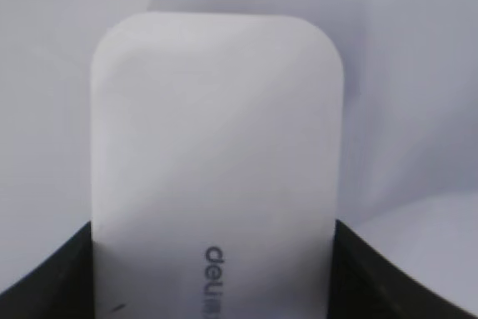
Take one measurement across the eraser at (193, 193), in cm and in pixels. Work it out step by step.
Real size ≈ 5.8 cm
Edges: (92, 193), (336, 193)
Size in the image = 336 − 92 = 244 px
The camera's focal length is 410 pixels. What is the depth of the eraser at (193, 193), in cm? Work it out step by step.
Distance = focal length × real size ÷ size in the image = 410 × 5.8 ÷ 244 = 9.7 cm
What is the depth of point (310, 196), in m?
0.098
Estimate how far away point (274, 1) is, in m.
0.126
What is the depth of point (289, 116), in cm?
9.4
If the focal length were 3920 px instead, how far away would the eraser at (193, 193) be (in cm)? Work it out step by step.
Distance = focal length × real size ÷ size in the image = 3920 × 5.8 ÷ 244 = 93.2 cm
